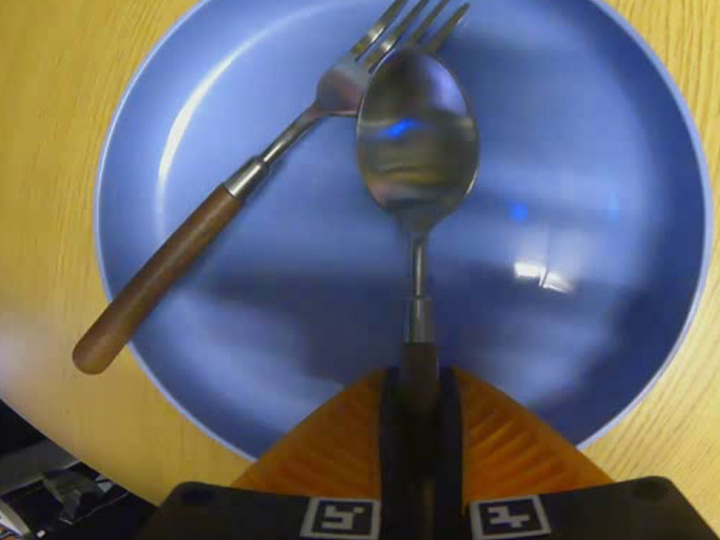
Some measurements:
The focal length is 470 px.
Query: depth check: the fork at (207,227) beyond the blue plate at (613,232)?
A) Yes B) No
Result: A
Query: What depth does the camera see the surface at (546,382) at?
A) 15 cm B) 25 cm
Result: A
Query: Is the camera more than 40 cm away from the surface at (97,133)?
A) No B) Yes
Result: A
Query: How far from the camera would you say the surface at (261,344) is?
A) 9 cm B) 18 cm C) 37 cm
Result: B
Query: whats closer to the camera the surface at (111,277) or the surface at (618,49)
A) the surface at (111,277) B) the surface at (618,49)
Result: B
